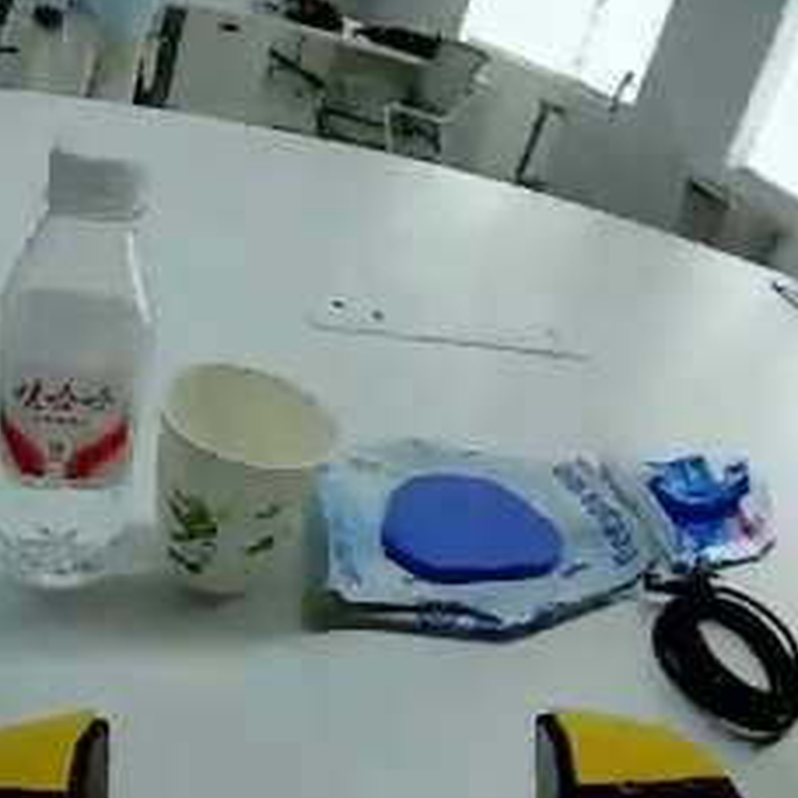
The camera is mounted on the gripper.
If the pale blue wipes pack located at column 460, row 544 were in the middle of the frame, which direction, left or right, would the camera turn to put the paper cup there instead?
left
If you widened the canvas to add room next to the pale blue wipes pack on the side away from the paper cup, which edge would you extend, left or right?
right
